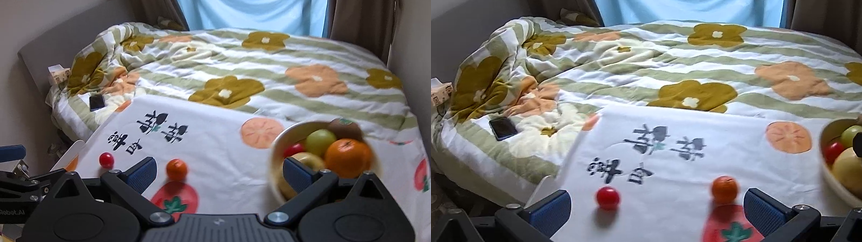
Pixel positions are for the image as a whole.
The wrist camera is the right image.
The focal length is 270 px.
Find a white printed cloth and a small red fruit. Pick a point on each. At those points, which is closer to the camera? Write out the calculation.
White printed cloth: pixel (680, 165), depth ≈ 38.8 cm
Small red fruit: pixel (608, 197), depth ≈ 32.6 cm
Comparison: 32.6 < 38.8
Closer: small red fruit
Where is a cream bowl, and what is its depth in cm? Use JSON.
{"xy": [842, 188], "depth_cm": 28.0}
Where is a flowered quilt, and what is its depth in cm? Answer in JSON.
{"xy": [697, 69], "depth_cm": 97.9}
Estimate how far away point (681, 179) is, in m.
0.367
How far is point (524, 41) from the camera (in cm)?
106.7
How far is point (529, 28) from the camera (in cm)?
109.7
